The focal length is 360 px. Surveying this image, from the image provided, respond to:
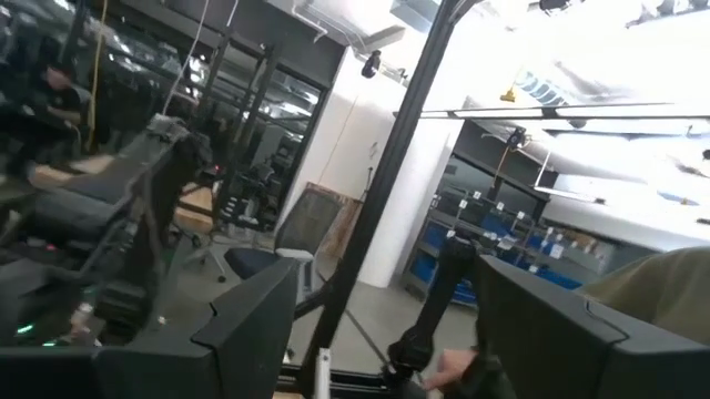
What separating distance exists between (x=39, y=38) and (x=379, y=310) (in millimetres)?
4374

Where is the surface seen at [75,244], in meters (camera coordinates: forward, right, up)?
(0.337, -0.267, -0.039)

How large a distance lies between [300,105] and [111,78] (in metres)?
2.02

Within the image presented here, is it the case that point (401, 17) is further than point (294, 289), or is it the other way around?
point (401, 17)

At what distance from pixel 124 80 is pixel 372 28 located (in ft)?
9.00

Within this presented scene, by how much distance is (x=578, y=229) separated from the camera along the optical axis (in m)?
5.07

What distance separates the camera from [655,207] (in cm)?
449.8

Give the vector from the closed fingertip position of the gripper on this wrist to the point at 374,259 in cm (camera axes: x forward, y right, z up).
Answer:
(462.7, 21.4, -72.7)

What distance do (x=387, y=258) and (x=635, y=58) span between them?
3.25 meters

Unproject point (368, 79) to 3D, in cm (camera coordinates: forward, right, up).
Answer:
(456.9, 14.7, 157.7)

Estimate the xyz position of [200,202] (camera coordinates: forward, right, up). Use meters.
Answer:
(2.048, -0.896, 0.005)

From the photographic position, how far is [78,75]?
357.5 centimetres

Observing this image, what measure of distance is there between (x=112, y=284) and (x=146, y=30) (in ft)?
13.84

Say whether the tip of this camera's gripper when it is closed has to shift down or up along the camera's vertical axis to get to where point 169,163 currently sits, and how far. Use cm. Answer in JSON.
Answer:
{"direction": "up", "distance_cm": 7.5}

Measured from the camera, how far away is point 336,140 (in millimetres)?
4555

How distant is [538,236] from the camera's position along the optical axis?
5247 mm

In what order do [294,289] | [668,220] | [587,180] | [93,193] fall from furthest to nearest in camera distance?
[587,180], [668,220], [93,193], [294,289]

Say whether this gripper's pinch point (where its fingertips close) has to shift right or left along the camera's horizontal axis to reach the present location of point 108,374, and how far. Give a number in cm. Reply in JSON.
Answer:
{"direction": "left", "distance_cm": 3.5}

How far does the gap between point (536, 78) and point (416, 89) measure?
318.9cm

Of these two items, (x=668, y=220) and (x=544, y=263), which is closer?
(x=668, y=220)

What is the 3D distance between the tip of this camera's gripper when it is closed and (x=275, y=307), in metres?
0.04

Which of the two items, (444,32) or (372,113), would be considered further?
(372,113)

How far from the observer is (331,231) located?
2.55 metres

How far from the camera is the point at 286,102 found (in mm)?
4486

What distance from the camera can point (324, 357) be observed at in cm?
73.2

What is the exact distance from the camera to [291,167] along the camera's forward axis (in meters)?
4.54

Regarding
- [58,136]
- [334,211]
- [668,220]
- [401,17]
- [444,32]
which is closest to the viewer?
[444,32]
